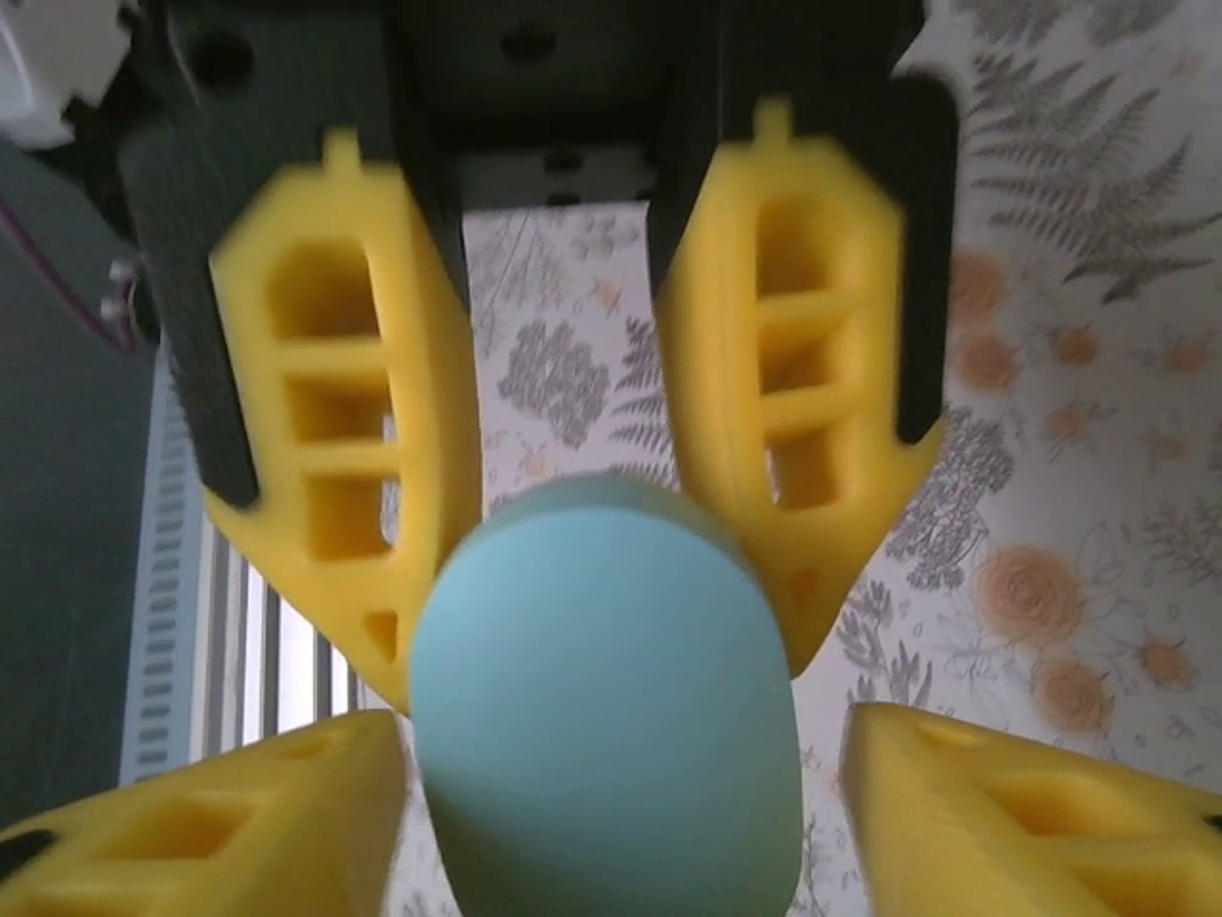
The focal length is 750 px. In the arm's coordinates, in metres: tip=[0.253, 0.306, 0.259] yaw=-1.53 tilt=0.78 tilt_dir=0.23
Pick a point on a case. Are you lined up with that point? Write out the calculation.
Case: pixel (602, 709)
Where the gripper would land if lowered straight down: (626, 742)
Error right in the picture ≈ 0.002 m
Error up in the picture ≈ 0.004 m
Picture right, in the arm's axes = (cos(yaw), sin(yaw)) = (cos(-1.53), sin(-1.53)) = (0.041, -0.999)
Picture up, in the arm's axes = (-sin(yaw), cos(yaw)) = (0.999, 0.041)
Move = error right × picture right + error up × picture up = 0.002 × (0.041, -0.999) + 0.004 × (0.999, 0.041) = (0.004, -0.002) m
Goal = tip + move = (0.253, 0.306) + (0.004, -0.002) = (0.257, 0.304) m
Length of the move = √(0.004² + (-0.002)²) = 0.004 m
Lined up (within 0.02 m)? 0.004 < 0.02, so yes
